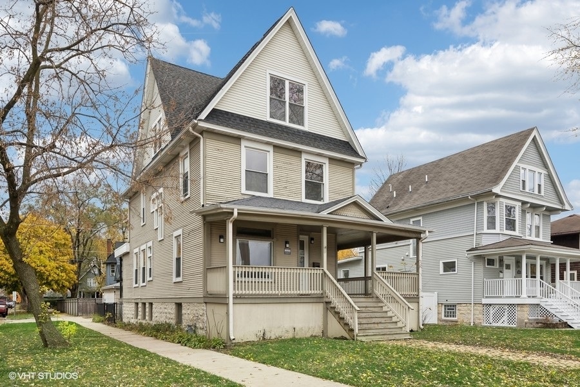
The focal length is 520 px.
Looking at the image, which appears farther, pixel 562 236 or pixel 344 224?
pixel 562 236

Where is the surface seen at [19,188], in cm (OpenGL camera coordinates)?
(-665, 12, -1282)

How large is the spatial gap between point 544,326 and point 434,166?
1218cm

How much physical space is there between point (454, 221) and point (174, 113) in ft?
52.7

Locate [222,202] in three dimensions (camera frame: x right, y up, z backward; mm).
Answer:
(-2162, -300, -16719)

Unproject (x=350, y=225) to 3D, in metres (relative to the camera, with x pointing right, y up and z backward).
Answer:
(2.00, -1.06, -17.28)

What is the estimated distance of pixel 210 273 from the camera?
1616cm

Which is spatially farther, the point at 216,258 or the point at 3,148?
the point at 216,258

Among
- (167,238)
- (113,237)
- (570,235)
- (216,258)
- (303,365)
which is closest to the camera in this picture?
(303,365)

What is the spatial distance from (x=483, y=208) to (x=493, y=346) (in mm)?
12534

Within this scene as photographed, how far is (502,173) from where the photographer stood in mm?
25594

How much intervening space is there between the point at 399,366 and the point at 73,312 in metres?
39.6

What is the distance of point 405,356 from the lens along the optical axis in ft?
37.9

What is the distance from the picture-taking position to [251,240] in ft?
57.5

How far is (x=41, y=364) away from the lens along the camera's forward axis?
35.9ft

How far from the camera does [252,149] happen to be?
709 inches

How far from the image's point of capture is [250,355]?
1246cm

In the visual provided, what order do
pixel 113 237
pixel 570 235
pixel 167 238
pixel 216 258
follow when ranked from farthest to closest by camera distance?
pixel 113 237 → pixel 570 235 → pixel 167 238 → pixel 216 258

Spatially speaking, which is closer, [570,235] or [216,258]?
[216,258]

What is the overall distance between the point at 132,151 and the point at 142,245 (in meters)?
12.7

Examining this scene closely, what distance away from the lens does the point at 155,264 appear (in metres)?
22.2

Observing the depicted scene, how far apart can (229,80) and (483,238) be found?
15.2 m

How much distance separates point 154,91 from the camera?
2192 centimetres
